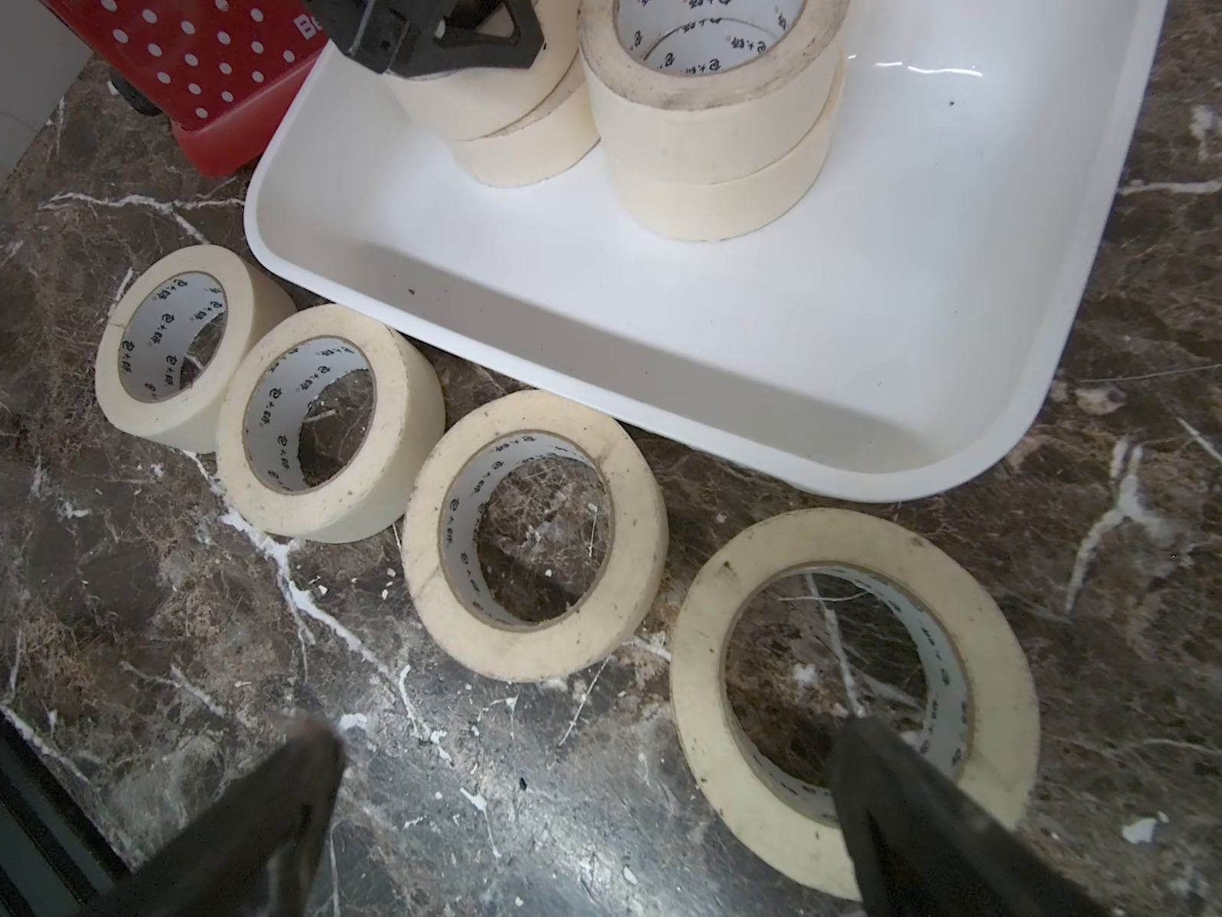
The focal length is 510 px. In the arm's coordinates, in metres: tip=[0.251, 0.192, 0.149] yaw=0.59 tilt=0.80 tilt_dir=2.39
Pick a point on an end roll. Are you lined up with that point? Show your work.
End roll: pixel (851, 539)
Spot straight below the gripper: (667, 682)
Gap right in the image ~ 0.072 m
Gap up in the image ~ 0.050 m
Image right, in the arm's axes = (cos(yaw), sin(yaw)) = (cos(0.59), sin(0.59)) = (0.831, 0.556)
Image up, in the arm's axes = (-sin(yaw), cos(yaw)) = (-0.556, 0.831)
Move = gap right * image right + gap up * image up = 0.072 * (0.831, 0.556) + 0.050 * (-0.556, 0.831) = (0.032, 0.082) m
Goal = tip + move = (0.251, 0.192) + (0.032, 0.082) = (0.283, 0.274) m
Length of the move = sqrt(0.032**2 + 0.082**2) = 0.088 m
Lined up (within 0.02 m)? 0.088 >= 0.02, so no
